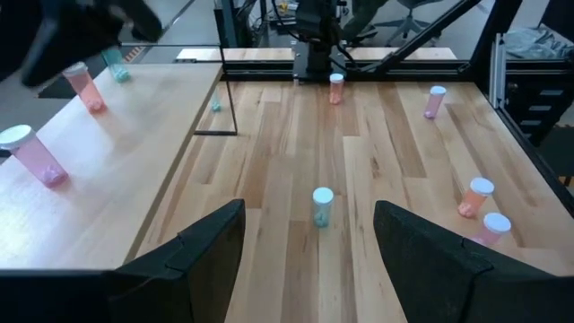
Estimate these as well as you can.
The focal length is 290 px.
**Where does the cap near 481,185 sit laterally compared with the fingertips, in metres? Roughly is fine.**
Right 0.24 m.

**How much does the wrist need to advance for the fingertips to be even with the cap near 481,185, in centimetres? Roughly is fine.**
About 25 cm.

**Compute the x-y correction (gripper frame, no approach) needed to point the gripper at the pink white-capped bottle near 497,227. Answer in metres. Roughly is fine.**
Right 0.23 m and down 0.13 m.

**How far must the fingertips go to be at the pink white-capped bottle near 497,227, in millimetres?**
About 327 mm.

